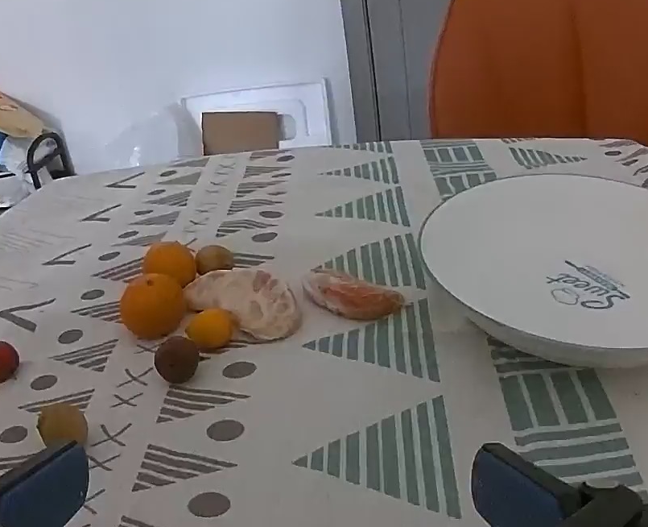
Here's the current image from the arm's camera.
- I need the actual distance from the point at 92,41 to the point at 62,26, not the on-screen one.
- about 0.13 meters
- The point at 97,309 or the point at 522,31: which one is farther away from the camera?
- the point at 522,31
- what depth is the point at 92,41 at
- about 1.76 meters
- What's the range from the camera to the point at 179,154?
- about 1.72 meters
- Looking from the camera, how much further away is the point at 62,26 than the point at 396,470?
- about 1.48 meters
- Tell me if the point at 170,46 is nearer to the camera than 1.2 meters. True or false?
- false
